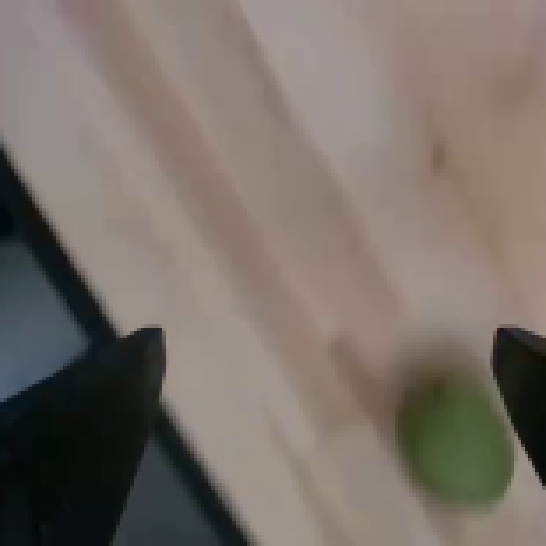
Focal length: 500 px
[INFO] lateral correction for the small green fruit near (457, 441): right: 54 millimeters
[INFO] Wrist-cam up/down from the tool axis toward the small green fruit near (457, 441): down
